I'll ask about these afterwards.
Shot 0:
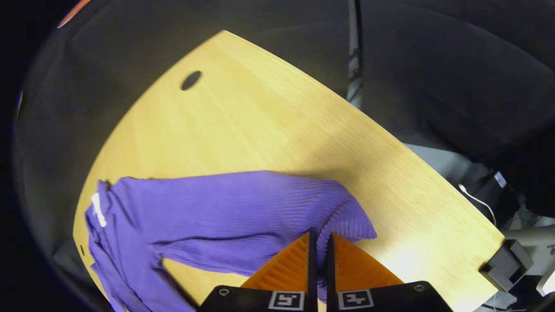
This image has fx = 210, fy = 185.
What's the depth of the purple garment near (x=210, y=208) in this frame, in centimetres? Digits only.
22.5
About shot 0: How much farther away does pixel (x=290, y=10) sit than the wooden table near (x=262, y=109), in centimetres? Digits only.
13.8
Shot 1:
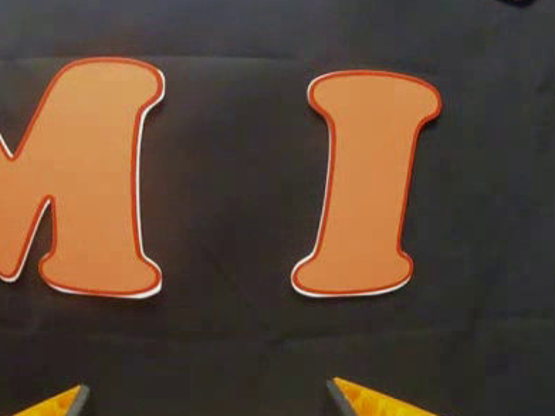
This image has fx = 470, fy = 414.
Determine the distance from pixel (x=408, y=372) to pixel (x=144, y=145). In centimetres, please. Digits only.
52.0
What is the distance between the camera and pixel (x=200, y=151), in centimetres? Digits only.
48.6
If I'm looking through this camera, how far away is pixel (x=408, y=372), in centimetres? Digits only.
62.5
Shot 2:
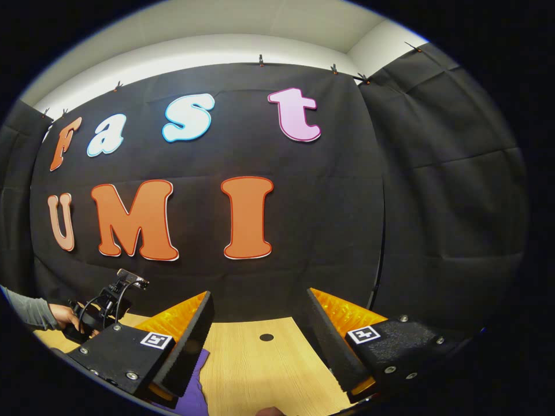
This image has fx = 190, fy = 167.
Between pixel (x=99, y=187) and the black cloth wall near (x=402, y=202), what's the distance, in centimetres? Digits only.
113.1
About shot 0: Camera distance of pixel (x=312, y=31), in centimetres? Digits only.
47.6
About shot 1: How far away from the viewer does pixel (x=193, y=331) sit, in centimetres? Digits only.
55.1
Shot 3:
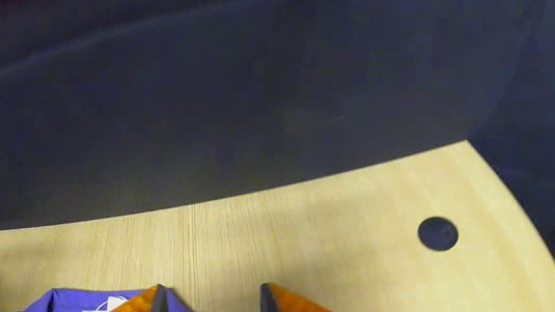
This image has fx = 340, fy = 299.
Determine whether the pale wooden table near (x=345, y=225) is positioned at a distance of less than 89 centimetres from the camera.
Yep
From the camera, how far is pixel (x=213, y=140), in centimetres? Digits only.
33.2
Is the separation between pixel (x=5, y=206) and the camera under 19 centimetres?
Nope
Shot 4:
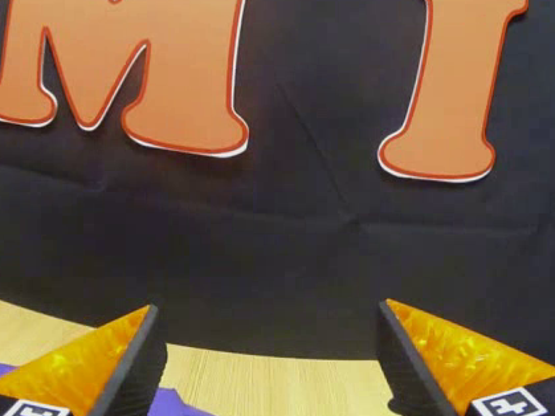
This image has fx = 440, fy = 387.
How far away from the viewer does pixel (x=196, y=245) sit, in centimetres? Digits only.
55.2
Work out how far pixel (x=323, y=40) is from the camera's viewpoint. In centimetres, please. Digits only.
43.1
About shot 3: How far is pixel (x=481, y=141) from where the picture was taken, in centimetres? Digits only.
47.4
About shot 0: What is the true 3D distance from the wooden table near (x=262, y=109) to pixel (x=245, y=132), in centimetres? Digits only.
4.1
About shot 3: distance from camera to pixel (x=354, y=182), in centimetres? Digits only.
44.6
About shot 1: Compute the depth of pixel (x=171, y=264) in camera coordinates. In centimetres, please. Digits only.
51.7
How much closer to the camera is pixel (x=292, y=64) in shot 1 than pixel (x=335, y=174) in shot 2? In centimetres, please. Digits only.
17.2
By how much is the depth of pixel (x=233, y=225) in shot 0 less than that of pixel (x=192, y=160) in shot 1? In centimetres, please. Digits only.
28.1
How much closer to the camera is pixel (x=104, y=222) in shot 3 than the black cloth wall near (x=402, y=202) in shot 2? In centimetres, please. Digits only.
15.3
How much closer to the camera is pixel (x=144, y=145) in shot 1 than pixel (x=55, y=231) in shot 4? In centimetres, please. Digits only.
7.8
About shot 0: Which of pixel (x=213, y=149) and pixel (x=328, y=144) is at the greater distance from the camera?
pixel (x=213, y=149)
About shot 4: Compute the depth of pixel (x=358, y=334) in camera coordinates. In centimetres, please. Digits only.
63.6
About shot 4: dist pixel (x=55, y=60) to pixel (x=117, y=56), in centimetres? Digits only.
8.7
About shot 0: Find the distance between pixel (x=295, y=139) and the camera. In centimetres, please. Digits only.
22.9
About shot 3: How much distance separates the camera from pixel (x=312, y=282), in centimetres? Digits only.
34.0
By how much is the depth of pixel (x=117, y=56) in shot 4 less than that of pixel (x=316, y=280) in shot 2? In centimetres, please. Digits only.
25.6
